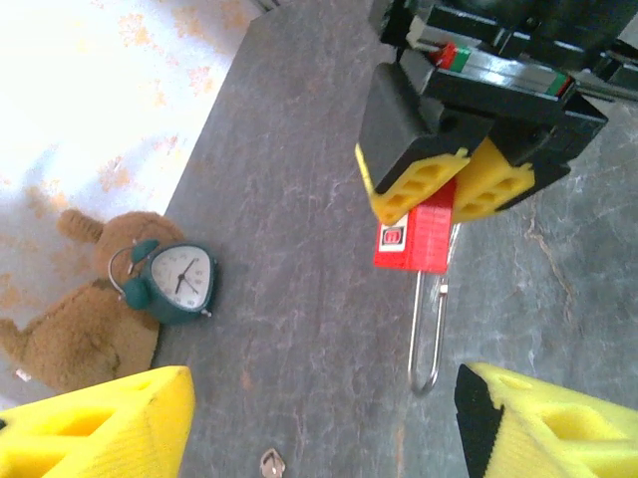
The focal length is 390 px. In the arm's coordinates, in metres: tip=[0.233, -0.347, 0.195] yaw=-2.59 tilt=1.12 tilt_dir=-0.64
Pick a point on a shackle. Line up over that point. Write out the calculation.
Shackle: pixel (427, 339)
Where the gripper would land: (525, 433)
Offset right in the image ≈ -0.048 m
Offset up in the image ≈ 0.063 m
Image right, in the arm's axes = (cos(yaw), sin(yaw)) = (cos(-2.59), sin(-2.59)) = (-0.852, -0.524)
Image up, in the arm's axes = (-sin(yaw), cos(yaw)) = (0.524, -0.852)
Move = offset right × image right + offset up × image up = -0.048 × (-0.852, -0.524) + 0.063 × (0.524, -0.852) = (0.074, -0.029) m
New position = tip + move = (0.233, -0.347) + (0.074, -0.029) = (0.307, -0.376) m
Length of the move = √(0.074² + (-0.029)²) = 0.079 m
Lined up before the move (within 0.02 m)? 0.079 ≥ 0.02, so no
